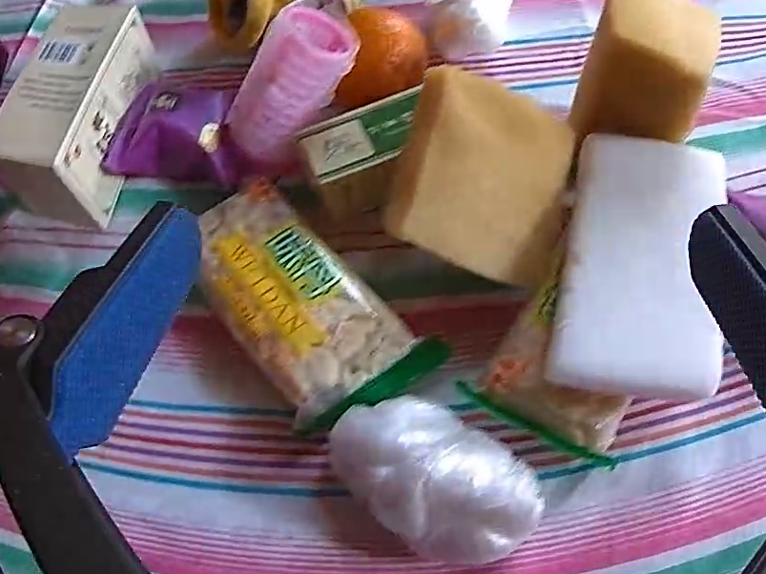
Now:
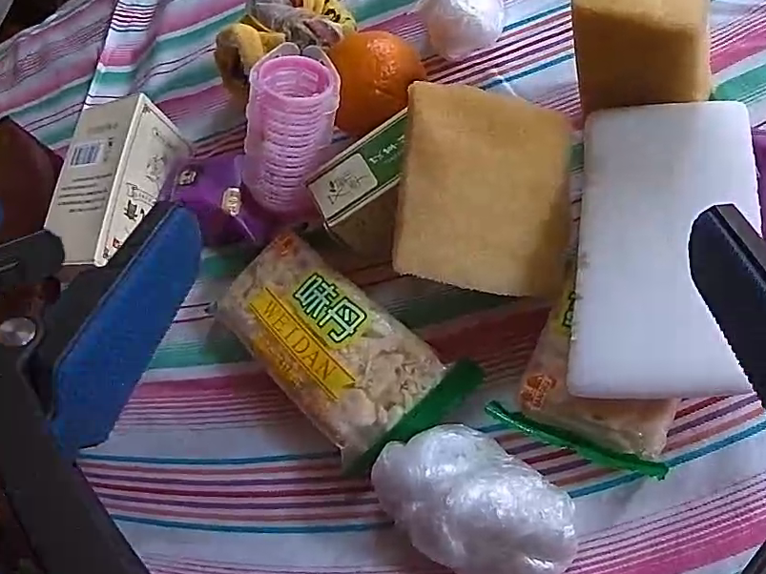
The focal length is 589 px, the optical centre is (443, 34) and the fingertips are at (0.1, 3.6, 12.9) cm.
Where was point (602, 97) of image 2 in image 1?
[598, 123]
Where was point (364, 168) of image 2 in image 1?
[362, 135]
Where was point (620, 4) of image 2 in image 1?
[653, 42]
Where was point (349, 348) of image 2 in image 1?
[320, 307]
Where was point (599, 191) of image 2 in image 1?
[593, 201]
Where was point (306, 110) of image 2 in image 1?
[324, 65]
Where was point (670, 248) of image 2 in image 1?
[654, 259]
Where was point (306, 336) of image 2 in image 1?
[276, 287]
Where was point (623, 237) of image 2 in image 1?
[611, 245]
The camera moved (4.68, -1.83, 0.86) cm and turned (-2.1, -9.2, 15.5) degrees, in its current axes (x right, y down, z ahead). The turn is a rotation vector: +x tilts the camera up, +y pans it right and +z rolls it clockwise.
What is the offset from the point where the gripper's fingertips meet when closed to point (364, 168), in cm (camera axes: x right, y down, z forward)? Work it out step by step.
Same point in image 1: (362, 135)
Lens distortion: small
Without the rotation = (362, 135) rotated by (2.1, 9.2, -15.5) degrees = (483, 118)
Disparity in x = 483 - 364 = 119 px
Pixels from centre = 483 - 443 = 40 px
Depth = (focal length * move right - pixels from centre * move ahead) / disparity = (589 * 4.68 - 40 * 0.86) / 119 = (2756.52 - 34.4) / 119 = 2722.12 / 119 = 22.9 cm
Right of the camera = (x - centre x) * depth / focal length = (364 - 443) * 22.9 / 589 = -3.1 cm
Down from the camera = (y - centre y) * depth / focal length = (168 - 34) * 22.9 / 589 = 5.2 cm
Offset = (right, down, depth) - fingertips = (-3.1, 5.2, 22.9) - (0.1, 3.6, 12.9) = (-3.2, 1.6, 10.0) cm
Would the fingertips close on that exact spot? no
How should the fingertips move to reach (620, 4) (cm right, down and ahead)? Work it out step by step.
Same point in image 1: (653, 42)
Lens distortion: small
Without the rotation = (653, 42) rotated by (2.1, 9.2, -15.5) degrees = (757, -54)
Disparity in x = 757 - 620 = 137 px
Pixels from centre = 757 - 443 = 314 px
Depth = (focal length * move right - pixels from centre * move ahead) / disparity = (589 * 4.68 - 314 * 0.86) / 137 = (2756.52 - 270.04) / 137 = 2486.48 / 137 = 18.1 cm
Right of the camera = (x - centre x) * depth / focal length = (620 - 443) * 18.1 / 589 = 5.4 cm
Down from the camera = (y - centre y) * depth / focal length = (4 - 34) * 18.1 / 589 = -0.9 cm
Offset = (right, down, depth) - fingertips = (5.4, -0.9, 18.1) - (0.1, 3.6, 12.9) = (5.3, -4.5, 5.2) cm
Would the fingertips close on that exact spot? no
